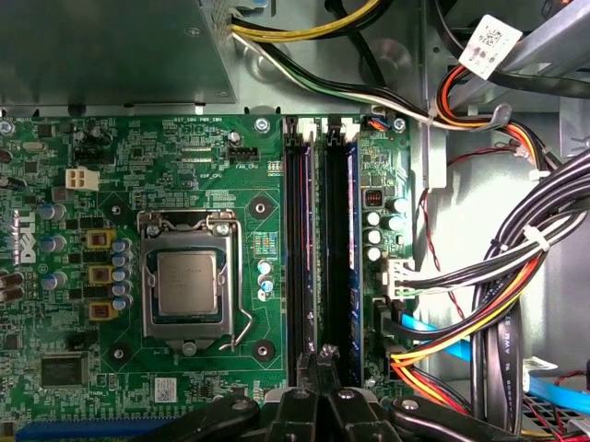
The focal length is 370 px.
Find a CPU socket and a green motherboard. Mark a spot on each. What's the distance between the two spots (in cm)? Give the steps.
CPU socket: pixel (186, 281), depth ≈ 18.6 cm
Green motherboard: pixel (112, 157), depth ≈ 18.9 cm
Gap across the image ≈ 7.6 cm
Depth gap = 18.9 - 18.6 = 0.3 cm
Total distance = √(gap across the image² + depth gap²) = √(7.6² + 0.3²) = 7.6 cm
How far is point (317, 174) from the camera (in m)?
0.187
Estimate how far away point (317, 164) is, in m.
0.188
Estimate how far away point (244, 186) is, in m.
0.191
